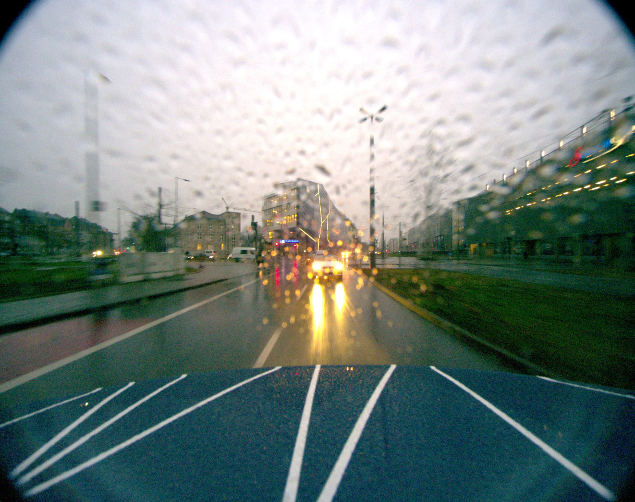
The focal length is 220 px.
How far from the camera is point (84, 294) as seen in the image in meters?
8.19

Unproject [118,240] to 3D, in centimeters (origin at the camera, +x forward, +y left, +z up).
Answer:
(3233, 2909, 190)

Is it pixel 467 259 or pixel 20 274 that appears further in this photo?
pixel 467 259

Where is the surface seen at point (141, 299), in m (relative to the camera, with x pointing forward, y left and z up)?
(7.85, 6.24, -1.62)

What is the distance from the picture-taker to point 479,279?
458 inches

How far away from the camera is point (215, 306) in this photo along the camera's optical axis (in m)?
7.22

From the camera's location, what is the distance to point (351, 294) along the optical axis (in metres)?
8.69

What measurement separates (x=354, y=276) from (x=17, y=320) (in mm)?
13589

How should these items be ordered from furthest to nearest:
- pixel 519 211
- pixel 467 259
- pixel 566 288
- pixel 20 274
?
pixel 519 211 → pixel 467 259 → pixel 20 274 → pixel 566 288

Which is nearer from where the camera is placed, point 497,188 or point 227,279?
point 227,279

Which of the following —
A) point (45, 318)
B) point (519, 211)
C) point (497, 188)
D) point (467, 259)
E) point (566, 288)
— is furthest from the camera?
point (497, 188)

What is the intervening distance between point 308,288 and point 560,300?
9026mm

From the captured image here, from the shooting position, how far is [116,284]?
10494 mm

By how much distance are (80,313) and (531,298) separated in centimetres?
1410

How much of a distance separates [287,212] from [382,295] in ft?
200

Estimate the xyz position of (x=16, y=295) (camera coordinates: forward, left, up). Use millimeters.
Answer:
(8299, 11252, -1559)

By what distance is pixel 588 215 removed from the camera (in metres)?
41.0

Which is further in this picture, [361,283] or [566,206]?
[566,206]

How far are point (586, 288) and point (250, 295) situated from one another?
1511cm

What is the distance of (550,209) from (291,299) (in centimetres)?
6827

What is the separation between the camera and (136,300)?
7.74 meters

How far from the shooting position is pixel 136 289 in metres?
9.39

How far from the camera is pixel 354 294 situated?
8.67 m
